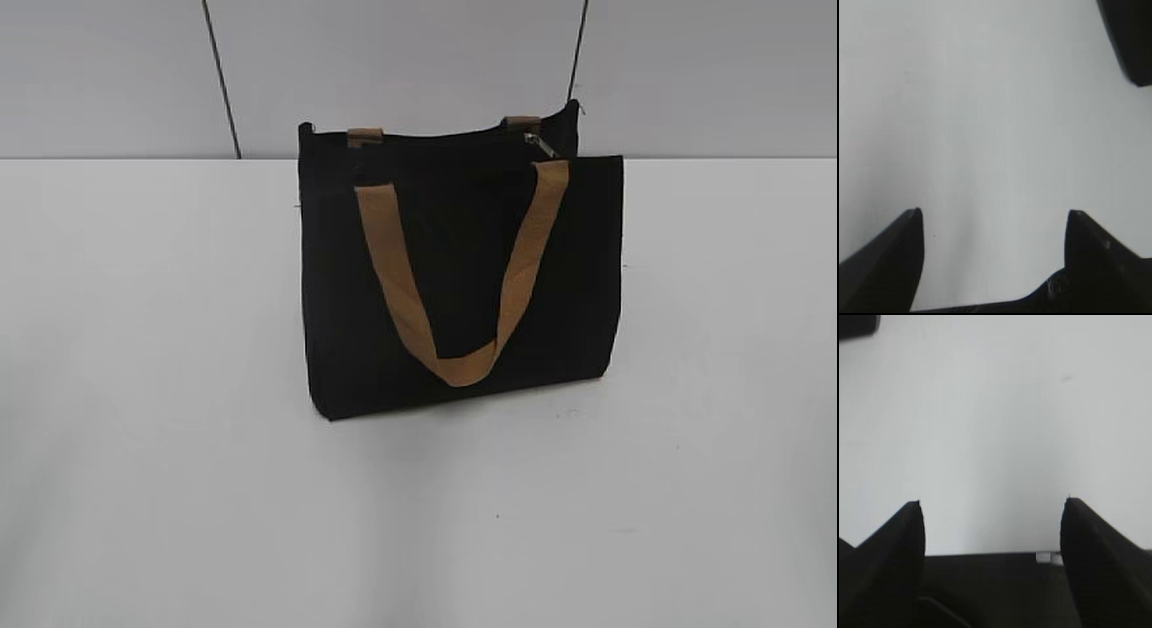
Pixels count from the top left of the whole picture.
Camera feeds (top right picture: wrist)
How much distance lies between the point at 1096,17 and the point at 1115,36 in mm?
34

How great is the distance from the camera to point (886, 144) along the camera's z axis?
327 mm

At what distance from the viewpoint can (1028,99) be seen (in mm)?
352

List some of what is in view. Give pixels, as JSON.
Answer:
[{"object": "black bag", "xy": [1151, 39]}]

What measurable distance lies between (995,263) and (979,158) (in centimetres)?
10.3

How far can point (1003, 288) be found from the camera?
0.301 meters

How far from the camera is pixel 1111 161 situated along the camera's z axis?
0.341 m

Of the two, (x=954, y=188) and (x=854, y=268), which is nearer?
(x=854, y=268)

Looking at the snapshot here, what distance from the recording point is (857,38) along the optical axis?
1.163 ft

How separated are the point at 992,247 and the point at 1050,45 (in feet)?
0.769

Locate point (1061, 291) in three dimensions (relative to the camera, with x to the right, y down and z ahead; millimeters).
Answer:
(61, 125, 304)

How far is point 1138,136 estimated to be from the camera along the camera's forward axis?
350 millimetres

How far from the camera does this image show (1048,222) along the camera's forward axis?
1.050 feet

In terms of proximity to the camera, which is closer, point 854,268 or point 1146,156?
point 854,268

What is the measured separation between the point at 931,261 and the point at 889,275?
0.230 meters

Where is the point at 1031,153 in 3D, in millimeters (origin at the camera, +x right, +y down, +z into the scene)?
(38, -3, 337)

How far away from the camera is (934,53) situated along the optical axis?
358mm
